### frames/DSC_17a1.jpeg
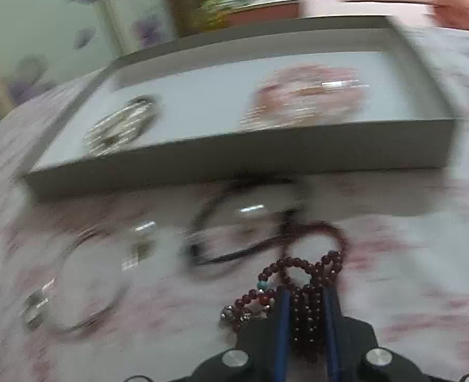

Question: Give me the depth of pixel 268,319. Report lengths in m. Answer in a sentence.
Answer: I'd say 0.095 meters.

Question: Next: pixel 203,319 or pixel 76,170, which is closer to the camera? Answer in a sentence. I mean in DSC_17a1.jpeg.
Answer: Pixel 203,319 is the nearer one.

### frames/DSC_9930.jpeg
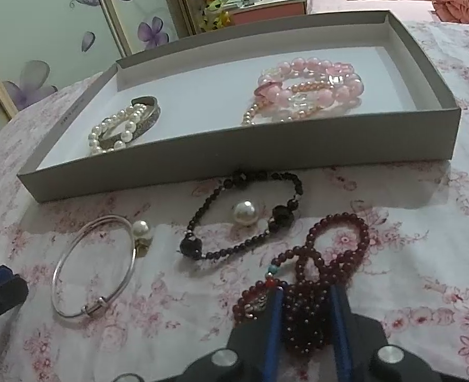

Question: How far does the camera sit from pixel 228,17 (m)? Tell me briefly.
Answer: Estimated at 1.950 meters.

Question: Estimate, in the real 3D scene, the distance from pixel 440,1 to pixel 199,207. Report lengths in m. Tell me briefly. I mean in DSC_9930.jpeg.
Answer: 1.523 meters or so.

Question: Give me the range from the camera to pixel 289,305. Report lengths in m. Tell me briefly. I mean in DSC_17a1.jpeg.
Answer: Somewhere near 0.108 meters.

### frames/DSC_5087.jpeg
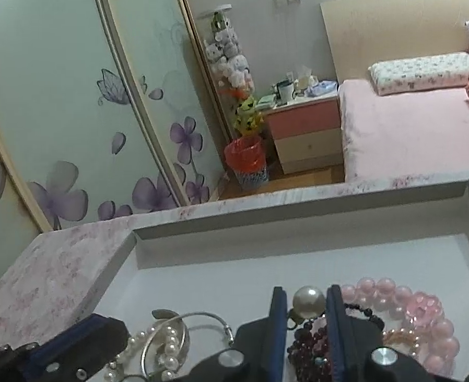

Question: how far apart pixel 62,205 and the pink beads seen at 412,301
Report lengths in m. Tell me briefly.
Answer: About 1.180 meters.

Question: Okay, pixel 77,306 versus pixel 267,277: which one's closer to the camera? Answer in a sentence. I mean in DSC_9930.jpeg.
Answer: I'd say pixel 267,277.

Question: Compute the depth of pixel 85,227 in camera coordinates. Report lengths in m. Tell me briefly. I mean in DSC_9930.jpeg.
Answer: 0.209 meters from the camera.

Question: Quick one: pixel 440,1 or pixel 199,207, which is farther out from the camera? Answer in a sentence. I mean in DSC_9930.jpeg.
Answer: Pixel 440,1 is farther.

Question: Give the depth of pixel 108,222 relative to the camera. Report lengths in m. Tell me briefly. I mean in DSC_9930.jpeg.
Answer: Looks like 0.203 meters.

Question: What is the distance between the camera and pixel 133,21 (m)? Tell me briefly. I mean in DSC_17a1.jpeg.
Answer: Close to 1.595 meters.

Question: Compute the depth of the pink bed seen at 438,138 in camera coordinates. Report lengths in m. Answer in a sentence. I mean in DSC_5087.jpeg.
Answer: I'd estimate 0.963 meters.

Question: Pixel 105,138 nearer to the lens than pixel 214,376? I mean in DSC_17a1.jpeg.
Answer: no

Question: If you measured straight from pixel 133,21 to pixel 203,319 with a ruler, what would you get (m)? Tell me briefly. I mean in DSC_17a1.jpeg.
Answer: roughly 1.874 meters

